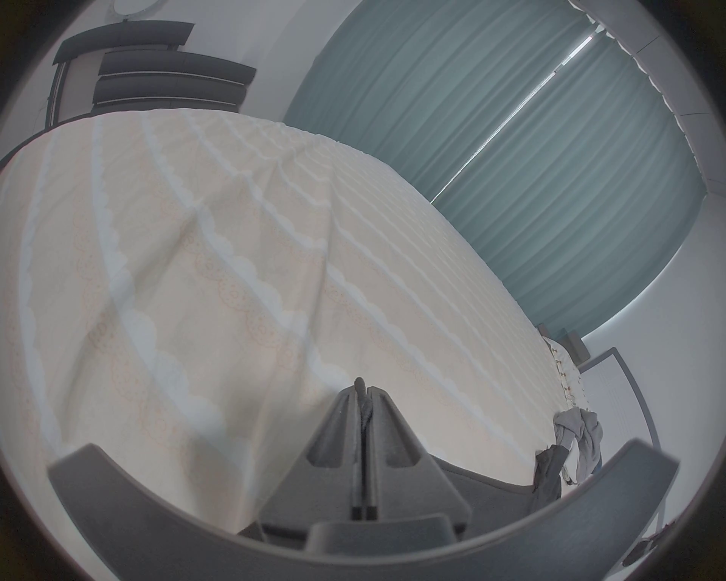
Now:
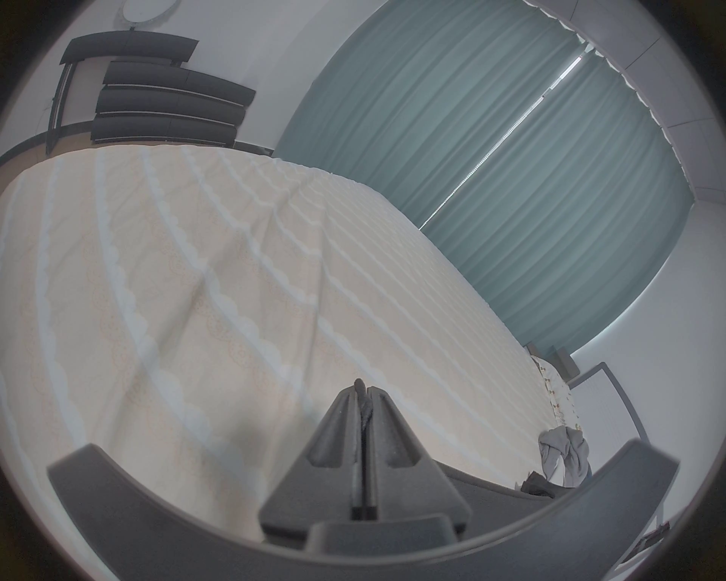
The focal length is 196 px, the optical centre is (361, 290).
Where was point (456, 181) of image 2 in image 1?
[467, 154]
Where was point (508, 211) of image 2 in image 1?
[521, 187]
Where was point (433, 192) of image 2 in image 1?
[444, 166]
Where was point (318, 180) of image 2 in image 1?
[325, 146]
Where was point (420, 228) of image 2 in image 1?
[431, 202]
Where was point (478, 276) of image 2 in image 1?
[490, 253]
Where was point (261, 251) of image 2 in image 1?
[264, 197]
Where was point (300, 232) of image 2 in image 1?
[307, 185]
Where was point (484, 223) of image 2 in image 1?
[497, 199]
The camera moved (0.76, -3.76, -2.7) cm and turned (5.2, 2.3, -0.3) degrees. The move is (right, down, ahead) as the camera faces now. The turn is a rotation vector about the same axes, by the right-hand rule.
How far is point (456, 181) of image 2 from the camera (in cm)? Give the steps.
In image 1: (467, 154)
Lens distortion: too large to triangulate
Depth by eye ~ 115.9 cm
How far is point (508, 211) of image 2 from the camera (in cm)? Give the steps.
In image 1: (521, 187)
Lens distortion: too large to triangulate
Depth by eye ~ 107.4 cm
